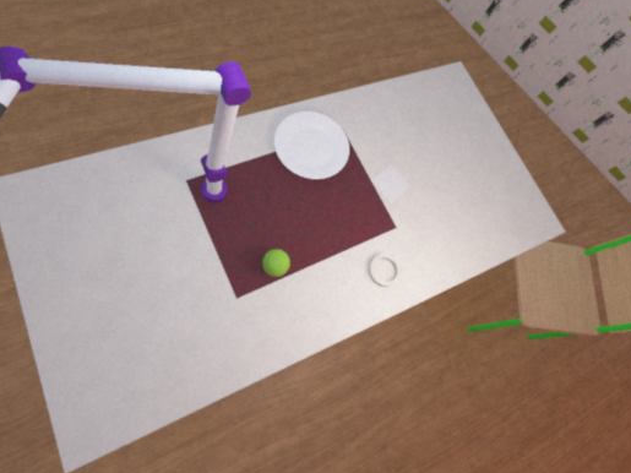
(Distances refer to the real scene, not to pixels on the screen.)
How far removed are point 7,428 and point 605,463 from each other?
291.0 cm

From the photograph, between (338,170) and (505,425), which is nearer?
(338,170)

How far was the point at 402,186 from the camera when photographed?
137.2 cm

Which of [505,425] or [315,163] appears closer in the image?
[315,163]

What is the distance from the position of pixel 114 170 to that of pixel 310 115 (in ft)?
2.087

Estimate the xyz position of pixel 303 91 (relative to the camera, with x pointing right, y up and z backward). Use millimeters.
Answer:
(-77, 923, -2538)

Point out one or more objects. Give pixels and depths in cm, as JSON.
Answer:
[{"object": "plate", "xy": [311, 145], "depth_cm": 134.0}, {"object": "tile", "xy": [390, 183], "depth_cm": 136.5}]

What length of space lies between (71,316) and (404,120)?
1211mm

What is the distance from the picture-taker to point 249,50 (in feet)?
8.337

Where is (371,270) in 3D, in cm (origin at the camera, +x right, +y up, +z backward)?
(17.1, -10.0, -123.1)

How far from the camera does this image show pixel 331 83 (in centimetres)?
260.5

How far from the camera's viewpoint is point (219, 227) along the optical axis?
3.907ft

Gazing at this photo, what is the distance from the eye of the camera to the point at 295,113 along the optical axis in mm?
1343

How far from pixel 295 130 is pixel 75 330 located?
85.9cm

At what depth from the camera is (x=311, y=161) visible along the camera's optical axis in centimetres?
132.2

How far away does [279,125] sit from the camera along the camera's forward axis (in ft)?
4.313

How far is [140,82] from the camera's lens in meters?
0.749
